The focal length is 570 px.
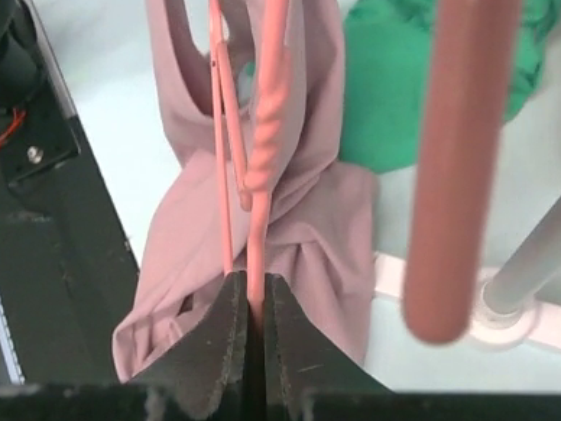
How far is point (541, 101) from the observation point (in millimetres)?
472

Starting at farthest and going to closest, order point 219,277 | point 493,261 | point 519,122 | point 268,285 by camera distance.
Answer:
point 519,122 > point 493,261 > point 219,277 > point 268,285

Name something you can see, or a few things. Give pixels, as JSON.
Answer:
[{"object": "hanger", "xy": [278, 68]}]

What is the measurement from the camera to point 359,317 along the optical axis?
0.421 meters

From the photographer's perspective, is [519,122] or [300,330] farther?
[519,122]

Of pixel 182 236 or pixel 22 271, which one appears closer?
pixel 182 236

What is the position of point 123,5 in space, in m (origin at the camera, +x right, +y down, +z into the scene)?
(-0.160, -0.209, 0.571)

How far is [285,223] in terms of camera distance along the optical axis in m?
0.416

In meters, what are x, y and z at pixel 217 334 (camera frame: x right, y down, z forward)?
(-0.011, 0.022, 0.099)

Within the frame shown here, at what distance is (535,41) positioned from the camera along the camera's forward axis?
17.68 inches

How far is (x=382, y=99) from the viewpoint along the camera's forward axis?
1.503ft

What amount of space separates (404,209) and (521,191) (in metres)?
0.091

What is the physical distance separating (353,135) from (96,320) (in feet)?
0.846

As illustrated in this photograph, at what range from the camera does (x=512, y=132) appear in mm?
467

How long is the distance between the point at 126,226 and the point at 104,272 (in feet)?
0.143

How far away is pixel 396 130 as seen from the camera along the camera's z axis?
46.1 centimetres

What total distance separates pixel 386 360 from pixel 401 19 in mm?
268

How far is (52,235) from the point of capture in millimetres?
485
